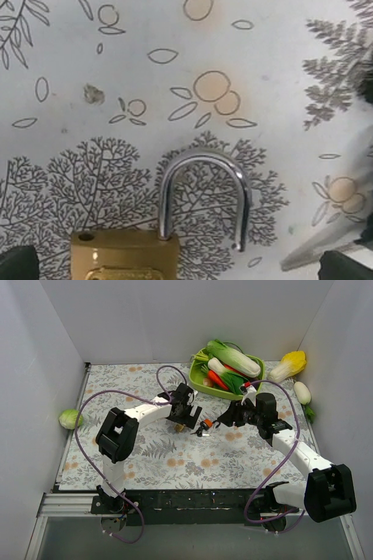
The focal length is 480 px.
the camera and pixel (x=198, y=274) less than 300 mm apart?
yes

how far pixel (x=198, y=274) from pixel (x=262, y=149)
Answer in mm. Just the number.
53

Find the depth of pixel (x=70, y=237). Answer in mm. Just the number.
166

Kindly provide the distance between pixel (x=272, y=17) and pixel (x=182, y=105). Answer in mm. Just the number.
38

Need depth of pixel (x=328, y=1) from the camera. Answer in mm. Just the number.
150

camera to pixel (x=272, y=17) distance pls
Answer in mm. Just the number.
150

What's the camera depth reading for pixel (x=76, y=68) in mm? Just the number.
149

